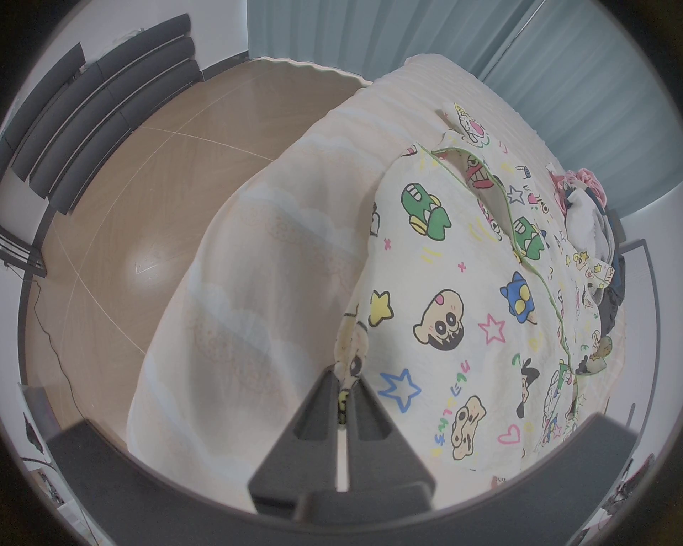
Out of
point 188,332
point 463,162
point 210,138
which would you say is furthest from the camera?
point 210,138

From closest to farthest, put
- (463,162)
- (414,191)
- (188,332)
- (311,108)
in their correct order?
1. (188,332)
2. (414,191)
3. (463,162)
4. (311,108)

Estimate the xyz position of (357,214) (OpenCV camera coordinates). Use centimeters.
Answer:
(1.1, -3.9, 12.1)

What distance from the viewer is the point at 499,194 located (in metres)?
0.14

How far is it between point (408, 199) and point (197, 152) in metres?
0.92

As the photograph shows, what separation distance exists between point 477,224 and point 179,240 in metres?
0.74

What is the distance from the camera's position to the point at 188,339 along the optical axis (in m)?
0.08

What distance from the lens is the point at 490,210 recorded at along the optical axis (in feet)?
0.53

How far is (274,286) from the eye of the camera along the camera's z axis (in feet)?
0.32

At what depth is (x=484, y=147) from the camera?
16.8cm

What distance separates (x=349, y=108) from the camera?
6.62 inches

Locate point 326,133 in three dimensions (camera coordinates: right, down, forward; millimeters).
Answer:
(-14, -130, 147)

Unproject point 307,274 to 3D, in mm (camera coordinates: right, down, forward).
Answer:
(-19, 1, 103)

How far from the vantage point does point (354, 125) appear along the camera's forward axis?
6.12 inches

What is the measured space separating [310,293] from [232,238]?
6.1 centimetres

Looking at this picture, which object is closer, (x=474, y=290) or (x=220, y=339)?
(x=220, y=339)

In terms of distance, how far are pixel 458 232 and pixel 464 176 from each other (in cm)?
9.3

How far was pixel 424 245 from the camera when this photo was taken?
11.6 cm

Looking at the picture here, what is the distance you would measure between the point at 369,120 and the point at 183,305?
9.22 inches

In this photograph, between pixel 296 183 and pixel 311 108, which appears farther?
pixel 311 108

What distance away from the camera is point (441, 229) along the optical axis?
12.5 centimetres

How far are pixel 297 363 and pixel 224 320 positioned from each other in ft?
0.15

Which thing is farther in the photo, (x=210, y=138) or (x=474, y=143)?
(x=210, y=138)
